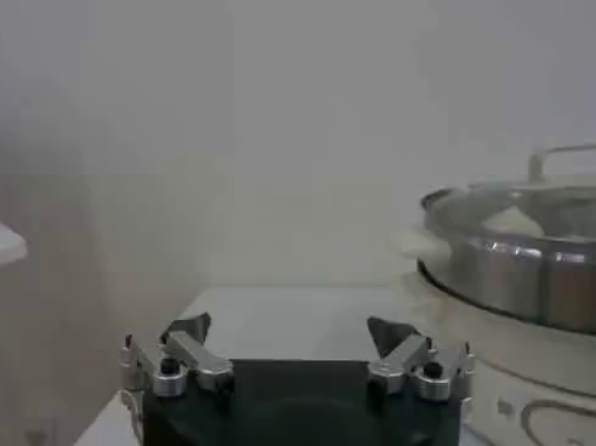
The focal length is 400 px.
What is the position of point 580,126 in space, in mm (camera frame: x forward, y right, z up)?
(653, 440, 151)

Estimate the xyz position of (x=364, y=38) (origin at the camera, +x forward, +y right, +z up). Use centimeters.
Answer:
(65.6, 10.7, 30.0)

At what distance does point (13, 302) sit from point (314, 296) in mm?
701

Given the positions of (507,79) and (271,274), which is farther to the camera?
(271,274)

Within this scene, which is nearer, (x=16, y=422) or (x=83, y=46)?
(x=83, y=46)

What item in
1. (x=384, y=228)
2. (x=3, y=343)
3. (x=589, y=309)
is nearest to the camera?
(x=589, y=309)

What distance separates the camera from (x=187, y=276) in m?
0.816

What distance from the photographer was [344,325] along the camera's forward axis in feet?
2.091

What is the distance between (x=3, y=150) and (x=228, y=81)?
495mm

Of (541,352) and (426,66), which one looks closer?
(541,352)

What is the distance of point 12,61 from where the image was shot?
719 mm

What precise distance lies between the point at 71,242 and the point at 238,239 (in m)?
0.368

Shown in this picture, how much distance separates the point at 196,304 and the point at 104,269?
0.818 feet

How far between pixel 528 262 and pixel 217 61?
22.68 inches

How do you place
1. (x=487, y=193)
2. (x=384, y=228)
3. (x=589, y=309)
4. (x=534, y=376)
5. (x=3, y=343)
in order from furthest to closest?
(x=3, y=343) → (x=384, y=228) → (x=487, y=193) → (x=534, y=376) → (x=589, y=309)

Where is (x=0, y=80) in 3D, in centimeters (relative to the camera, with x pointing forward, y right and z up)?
(73.1, -57.6, 27.6)

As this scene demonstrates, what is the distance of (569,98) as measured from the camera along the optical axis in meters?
0.645

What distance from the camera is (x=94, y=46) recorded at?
0.700 meters

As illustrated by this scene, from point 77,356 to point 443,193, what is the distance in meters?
0.876

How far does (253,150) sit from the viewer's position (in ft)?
2.395

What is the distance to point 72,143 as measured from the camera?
75.6 cm

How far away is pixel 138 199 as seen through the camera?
0.778 m

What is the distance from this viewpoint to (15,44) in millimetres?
709
